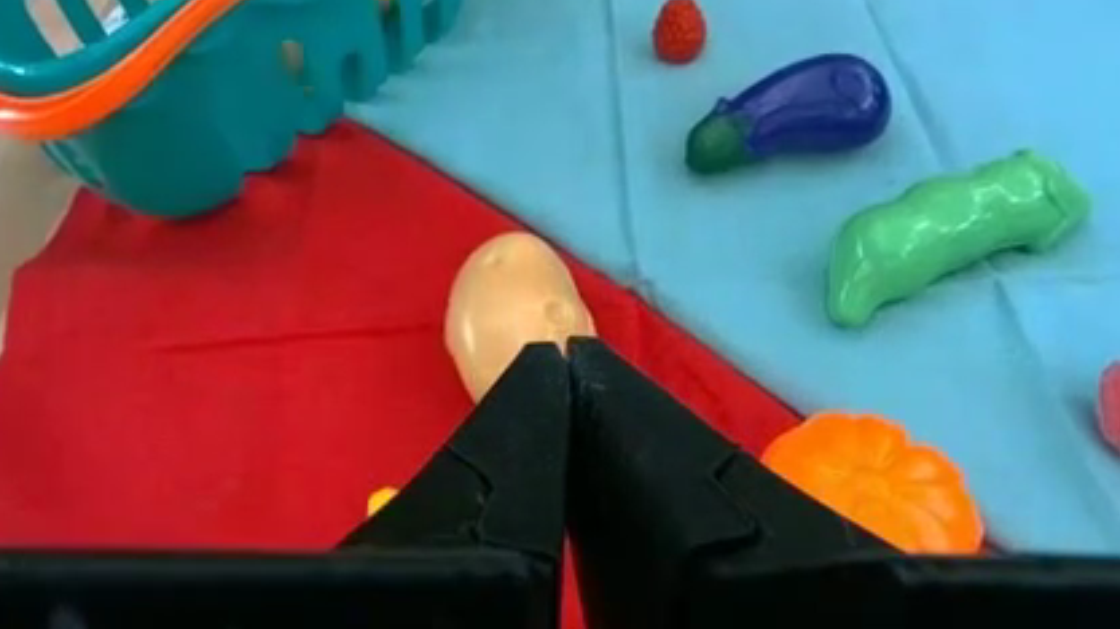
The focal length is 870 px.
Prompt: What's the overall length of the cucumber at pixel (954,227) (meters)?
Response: Looks like 0.083 meters.

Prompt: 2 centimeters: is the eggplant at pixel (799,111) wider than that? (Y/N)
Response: Y

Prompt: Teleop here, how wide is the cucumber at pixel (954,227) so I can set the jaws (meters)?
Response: Best guess: 0.029 meters.

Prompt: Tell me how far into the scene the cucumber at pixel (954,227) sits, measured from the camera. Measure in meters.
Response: 0.258 meters.

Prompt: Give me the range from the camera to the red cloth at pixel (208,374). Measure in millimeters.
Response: It's about 284 millimeters away.

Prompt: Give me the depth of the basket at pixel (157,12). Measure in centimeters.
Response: It's roughly 26.5 centimeters from the lens.

